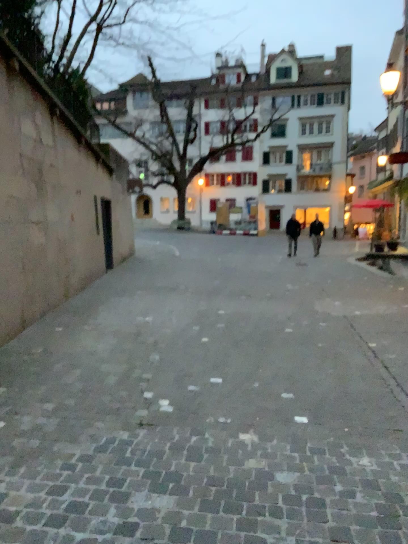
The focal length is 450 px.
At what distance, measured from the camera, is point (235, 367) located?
411cm

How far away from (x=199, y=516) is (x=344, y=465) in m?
0.91

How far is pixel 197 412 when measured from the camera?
316 cm

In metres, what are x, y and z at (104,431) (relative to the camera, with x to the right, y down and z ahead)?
(-0.62, 1.03, 2.83)

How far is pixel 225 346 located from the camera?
4.73 metres

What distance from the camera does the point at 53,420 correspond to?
296 cm

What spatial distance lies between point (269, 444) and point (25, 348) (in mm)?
2756

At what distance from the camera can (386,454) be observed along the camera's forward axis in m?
2.66

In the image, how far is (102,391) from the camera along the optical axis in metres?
3.46

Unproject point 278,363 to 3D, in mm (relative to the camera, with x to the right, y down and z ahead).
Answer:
(704, 911, 4254)

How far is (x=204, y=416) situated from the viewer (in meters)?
3.10

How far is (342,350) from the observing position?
467 cm

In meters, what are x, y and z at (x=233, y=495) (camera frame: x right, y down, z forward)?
(0.15, 1.13, 2.24)

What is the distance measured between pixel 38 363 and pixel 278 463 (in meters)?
2.42

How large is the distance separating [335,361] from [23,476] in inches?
117

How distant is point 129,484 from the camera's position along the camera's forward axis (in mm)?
2301

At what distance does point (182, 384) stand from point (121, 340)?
53.4 inches
